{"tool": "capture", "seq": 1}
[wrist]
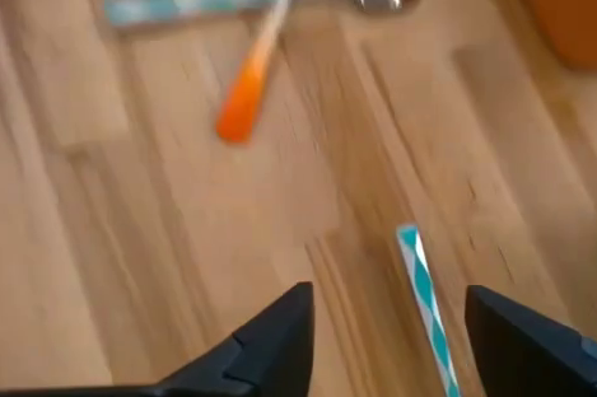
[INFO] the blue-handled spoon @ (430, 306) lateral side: right
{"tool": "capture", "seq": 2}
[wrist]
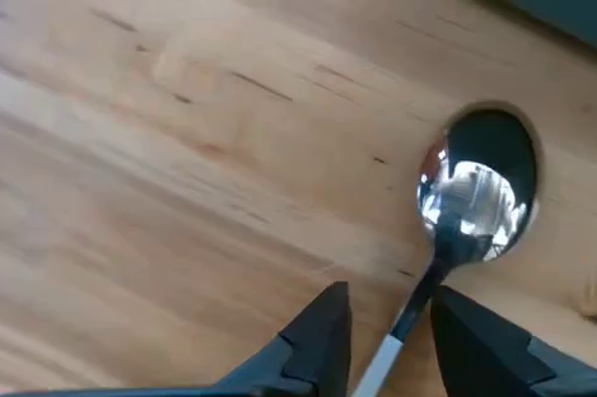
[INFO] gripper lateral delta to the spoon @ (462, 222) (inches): right: 0.5
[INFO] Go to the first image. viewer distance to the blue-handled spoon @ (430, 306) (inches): 8.1
